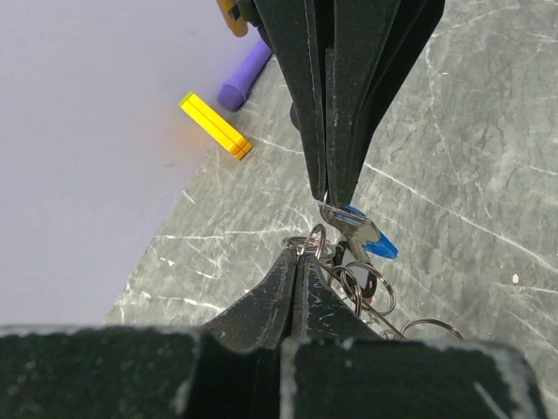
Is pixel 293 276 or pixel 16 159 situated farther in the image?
pixel 16 159

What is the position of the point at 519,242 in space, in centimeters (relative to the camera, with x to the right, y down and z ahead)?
(20.9, 2.8, 33.3)

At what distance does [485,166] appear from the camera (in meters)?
0.393

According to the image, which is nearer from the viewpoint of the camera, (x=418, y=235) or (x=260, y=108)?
(x=418, y=235)

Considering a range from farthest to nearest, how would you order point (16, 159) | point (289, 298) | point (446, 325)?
point (16, 159)
point (446, 325)
point (289, 298)

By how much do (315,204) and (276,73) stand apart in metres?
0.366

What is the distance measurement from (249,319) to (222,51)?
30.40 inches

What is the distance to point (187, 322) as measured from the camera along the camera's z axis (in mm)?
548

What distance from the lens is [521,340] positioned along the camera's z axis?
29.4 cm

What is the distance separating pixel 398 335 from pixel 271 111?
472 mm

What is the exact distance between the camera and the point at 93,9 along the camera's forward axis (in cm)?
62.4

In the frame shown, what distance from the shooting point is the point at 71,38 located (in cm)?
60.9

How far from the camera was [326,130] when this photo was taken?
0.399ft

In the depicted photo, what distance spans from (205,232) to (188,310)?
12.6cm

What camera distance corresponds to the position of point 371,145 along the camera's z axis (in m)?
0.510

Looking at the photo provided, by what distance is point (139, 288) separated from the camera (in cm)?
66.3

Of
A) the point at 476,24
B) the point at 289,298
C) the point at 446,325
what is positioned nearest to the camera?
the point at 289,298

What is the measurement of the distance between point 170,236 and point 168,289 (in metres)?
0.108

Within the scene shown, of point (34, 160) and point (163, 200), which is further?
point (163, 200)

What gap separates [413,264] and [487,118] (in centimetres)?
18.4

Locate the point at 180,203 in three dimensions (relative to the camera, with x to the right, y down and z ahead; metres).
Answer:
(-0.170, -0.011, 0.729)

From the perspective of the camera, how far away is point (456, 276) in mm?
353

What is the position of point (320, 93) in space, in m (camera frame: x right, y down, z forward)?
(0.012, -0.032, 0.113)
